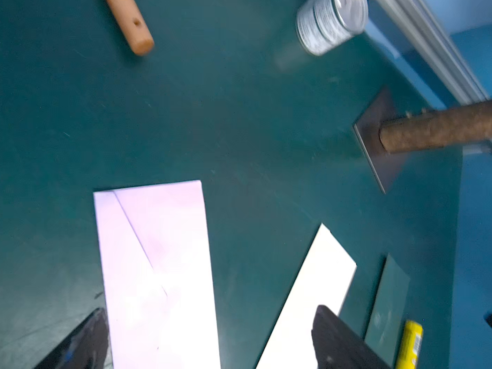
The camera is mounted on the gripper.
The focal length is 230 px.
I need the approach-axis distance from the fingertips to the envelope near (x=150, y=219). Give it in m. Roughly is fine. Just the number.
0.13

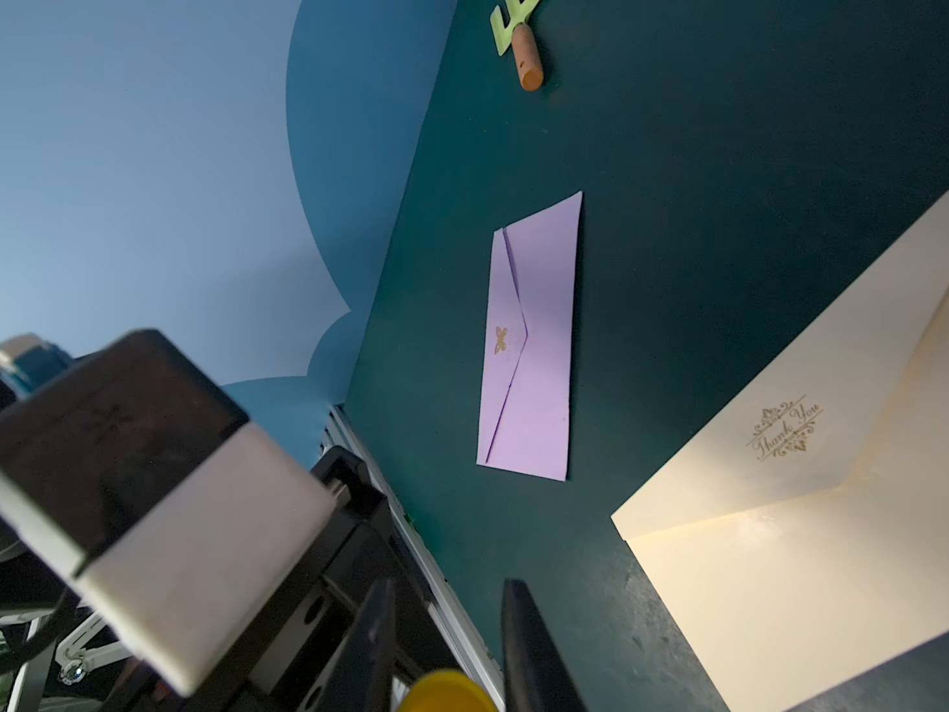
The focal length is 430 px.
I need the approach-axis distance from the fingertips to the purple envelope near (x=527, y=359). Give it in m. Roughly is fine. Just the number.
0.28

